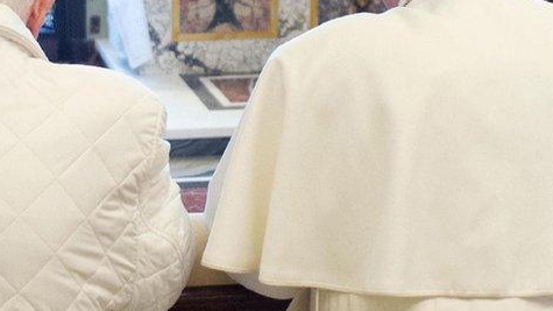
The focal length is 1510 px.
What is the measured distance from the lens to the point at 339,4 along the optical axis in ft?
27.0

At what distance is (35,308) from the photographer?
1.99 meters

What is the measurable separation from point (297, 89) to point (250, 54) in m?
5.91

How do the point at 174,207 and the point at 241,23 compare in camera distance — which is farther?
the point at 241,23

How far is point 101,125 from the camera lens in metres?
2.03

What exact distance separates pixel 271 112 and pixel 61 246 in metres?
0.40

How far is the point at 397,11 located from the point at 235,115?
491 cm

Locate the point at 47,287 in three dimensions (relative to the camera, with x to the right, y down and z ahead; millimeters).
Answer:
(-303, 174, 1993)

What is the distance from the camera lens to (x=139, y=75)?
8.01 metres

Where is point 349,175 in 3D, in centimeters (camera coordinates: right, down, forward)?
(11, 3, 220)

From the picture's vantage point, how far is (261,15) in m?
8.05

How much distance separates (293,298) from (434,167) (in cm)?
33

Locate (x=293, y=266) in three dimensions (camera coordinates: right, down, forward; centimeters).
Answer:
(3, 16, 222)

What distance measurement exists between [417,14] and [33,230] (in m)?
0.65

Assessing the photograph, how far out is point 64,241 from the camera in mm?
2000

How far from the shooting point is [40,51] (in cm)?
206

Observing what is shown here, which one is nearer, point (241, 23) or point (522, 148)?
point (522, 148)

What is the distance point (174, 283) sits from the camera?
7.11ft

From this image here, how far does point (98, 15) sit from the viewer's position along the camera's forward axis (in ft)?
29.5

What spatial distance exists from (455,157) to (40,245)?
1.99ft
